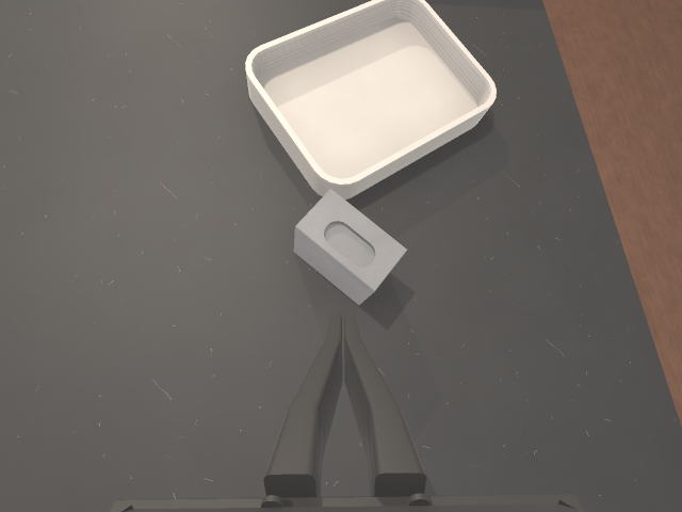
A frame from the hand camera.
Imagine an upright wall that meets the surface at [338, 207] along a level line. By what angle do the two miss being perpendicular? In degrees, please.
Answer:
0°.
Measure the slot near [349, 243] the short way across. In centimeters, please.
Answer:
2.0 cm.
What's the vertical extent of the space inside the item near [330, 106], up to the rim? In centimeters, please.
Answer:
2.6 cm.
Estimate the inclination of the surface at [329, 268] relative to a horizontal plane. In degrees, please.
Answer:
90°.
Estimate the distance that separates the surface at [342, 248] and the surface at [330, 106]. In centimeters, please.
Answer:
16.5 cm.
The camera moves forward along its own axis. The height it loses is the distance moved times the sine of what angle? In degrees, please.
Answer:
71°.
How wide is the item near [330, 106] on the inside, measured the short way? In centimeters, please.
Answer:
14.3 cm.
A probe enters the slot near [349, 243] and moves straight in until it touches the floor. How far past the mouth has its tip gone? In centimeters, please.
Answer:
0.4 cm.
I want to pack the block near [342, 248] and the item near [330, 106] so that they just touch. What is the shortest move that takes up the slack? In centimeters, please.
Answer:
2.0 cm.
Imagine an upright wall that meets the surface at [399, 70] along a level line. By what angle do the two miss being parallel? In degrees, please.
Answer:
90°.
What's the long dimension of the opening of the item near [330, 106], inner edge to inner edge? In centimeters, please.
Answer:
19.1 cm.
